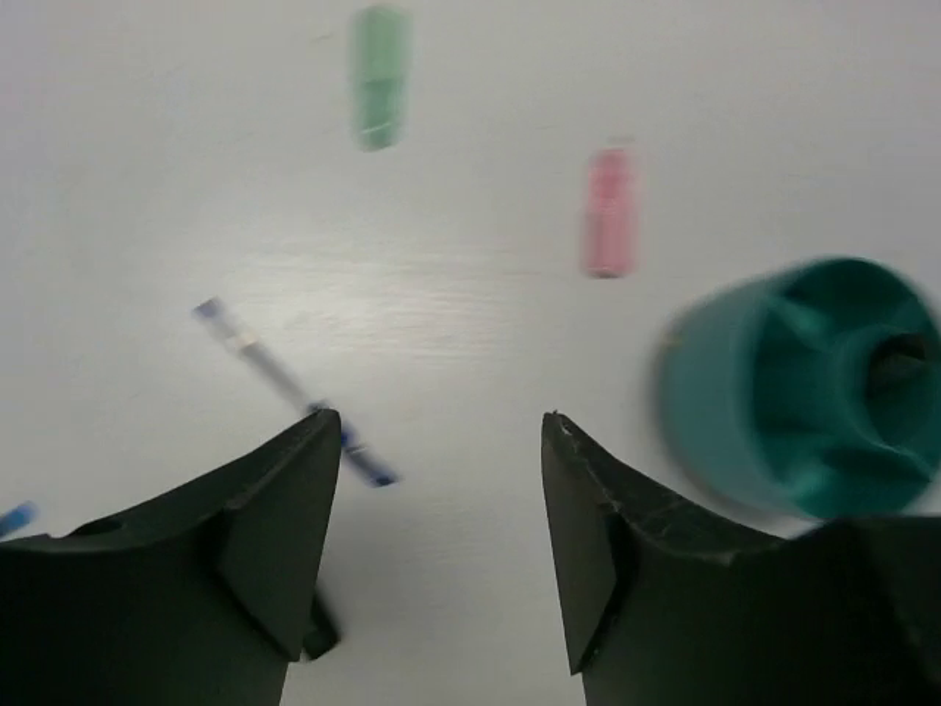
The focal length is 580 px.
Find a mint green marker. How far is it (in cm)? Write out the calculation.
Pixel: (380, 25)
Endpoints: (352, 76), (404, 78)
Size in the image = sqrt((404 - 352)**2 + (78 - 76)**2) = 52 px
Physical size ~ 3.3 cm
Depth = focal length * physical size / size in the image = 580 * 3.3 / 52 = 36.8 cm
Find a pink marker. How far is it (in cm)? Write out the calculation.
Pixel: (609, 231)
Endpoints: (608, 277), (613, 149)
Size in the image = sqrt((613 - 608)**2 + (277 - 149)**2) = 128 px
Physical size ~ 8.8 cm
Depth = focal length * physical size / size in the image = 580 * 8.8 / 128 = 39.9 cm
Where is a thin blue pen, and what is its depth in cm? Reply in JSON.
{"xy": [227, 330], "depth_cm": 32.8}
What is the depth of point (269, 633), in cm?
9.8
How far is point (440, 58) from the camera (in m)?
0.366
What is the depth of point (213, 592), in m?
0.076
